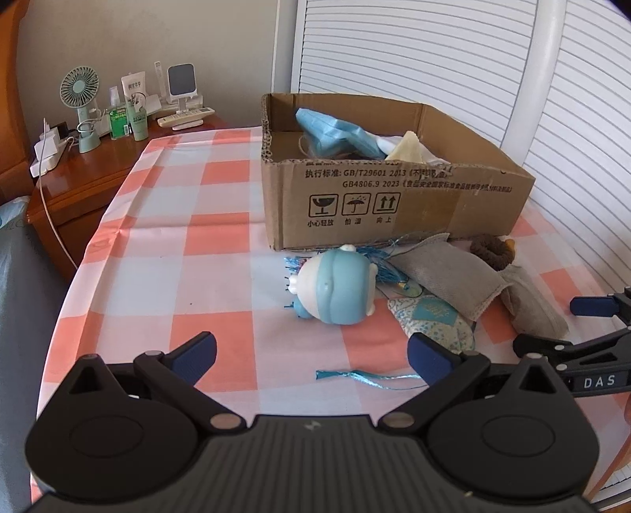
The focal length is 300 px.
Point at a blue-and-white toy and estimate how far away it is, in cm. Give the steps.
Position in the image: (334, 285)
Edge pixels: (329, 323), (335, 249)
Size in the image = √((335 − 329)² + (323 − 249)²) = 74 px
Physical size ≈ 4.4 cm
Distance = focal length × physical size / size in the image = 300 × 4.4 / 74 = 17.8 cm
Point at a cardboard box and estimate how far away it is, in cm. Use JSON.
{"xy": [318, 203], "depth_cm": 20.3}
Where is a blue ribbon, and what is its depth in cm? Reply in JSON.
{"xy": [366, 378], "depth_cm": 16.4}
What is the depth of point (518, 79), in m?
0.346
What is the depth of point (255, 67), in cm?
81.3
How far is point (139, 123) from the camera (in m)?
0.502
